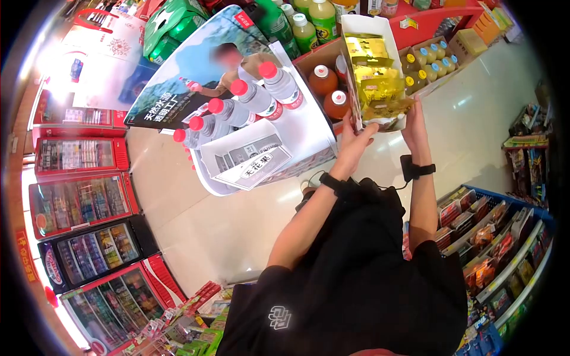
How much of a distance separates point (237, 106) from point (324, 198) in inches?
11.75

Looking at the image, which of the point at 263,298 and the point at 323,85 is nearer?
the point at 263,298

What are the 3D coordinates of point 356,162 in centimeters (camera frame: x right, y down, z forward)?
(14.5, -2.4, 34.1)

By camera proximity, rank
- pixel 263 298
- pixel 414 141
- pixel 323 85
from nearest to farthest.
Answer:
pixel 263 298, pixel 414 141, pixel 323 85

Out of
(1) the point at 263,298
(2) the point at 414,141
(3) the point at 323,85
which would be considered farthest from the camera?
(3) the point at 323,85

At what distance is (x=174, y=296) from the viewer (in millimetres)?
1816

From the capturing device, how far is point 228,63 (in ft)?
0.935

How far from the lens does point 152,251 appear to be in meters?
2.082

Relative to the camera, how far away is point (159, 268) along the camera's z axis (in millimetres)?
1997

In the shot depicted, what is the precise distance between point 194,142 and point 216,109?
6.73 inches

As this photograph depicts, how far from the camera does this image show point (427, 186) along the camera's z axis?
32.5 centimetres

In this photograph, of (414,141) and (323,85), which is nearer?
(414,141)

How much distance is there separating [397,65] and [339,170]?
27.1cm

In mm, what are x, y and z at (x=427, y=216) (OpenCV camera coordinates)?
(331, 98, 314)

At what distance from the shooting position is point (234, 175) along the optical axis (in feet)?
1.376

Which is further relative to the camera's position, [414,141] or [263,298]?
[414,141]

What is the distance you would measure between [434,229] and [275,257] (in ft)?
1.277

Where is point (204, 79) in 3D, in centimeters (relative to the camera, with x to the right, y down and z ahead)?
(-15.5, -18.5, 29.8)

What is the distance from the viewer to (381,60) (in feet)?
0.994

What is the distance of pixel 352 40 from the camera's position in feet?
1.121

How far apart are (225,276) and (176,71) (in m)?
2.151

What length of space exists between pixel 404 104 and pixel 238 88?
0.334 m

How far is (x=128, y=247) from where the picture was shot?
1.759 metres
